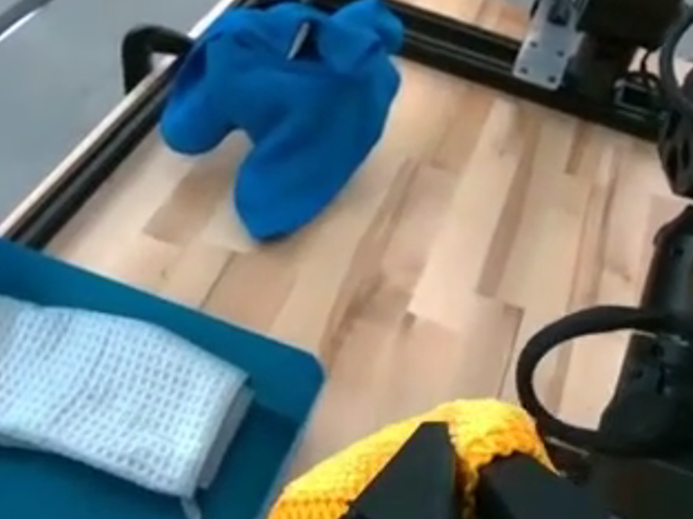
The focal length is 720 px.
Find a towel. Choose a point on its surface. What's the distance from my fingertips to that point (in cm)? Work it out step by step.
Where the fingertips would meet: pixel (457, 454), depth: about 11.0 cm
Towel: pixel (307, 100), depth: about 55.1 cm
Forward = object depth - fingertip depth = 55.1 - 11.0 = 44.1 cm
Right of the fingertips: about -7.4 cm
Down from the fingertips: about -19.4 cm
Straight-line distance = sqrt(forward^2 + right^2 + down^2) = sqrt(44.1^2 + (-7.4)^2 + (-19.4)^2) = 48.7 cm
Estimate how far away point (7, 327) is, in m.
0.45
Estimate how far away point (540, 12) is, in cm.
79.9
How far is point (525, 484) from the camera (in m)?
0.08
